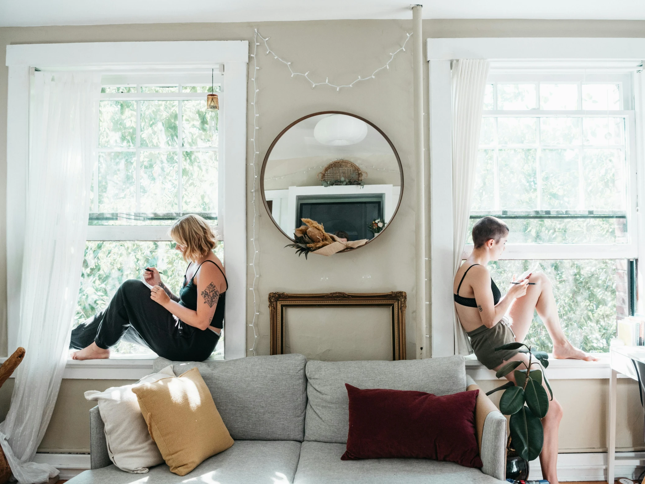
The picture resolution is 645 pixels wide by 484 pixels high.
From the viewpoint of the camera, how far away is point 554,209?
2681mm

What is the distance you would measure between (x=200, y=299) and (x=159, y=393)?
60cm

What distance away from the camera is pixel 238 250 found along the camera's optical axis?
8.55 ft

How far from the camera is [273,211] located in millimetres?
2558

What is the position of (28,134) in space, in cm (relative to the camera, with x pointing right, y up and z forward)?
(-185, 67, 269)

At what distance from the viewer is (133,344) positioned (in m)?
2.75

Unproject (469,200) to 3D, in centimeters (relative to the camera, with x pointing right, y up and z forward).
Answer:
(90, 25, 256)

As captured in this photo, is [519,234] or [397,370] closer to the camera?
[397,370]

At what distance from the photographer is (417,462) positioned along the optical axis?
6.23 ft

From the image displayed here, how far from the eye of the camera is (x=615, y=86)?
2707 mm

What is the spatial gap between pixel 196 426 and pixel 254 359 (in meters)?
0.48

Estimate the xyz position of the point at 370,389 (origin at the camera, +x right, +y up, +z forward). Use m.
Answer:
(0.25, -0.74, 2.12)

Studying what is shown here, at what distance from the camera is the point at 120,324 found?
100 inches

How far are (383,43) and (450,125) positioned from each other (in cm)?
66

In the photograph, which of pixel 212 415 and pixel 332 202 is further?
pixel 332 202

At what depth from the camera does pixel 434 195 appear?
258cm

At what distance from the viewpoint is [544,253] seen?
2.65 metres

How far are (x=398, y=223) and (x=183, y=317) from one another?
139cm

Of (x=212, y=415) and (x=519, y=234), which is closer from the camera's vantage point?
(x=212, y=415)

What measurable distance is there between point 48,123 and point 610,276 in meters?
3.69

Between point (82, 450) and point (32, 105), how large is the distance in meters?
2.19
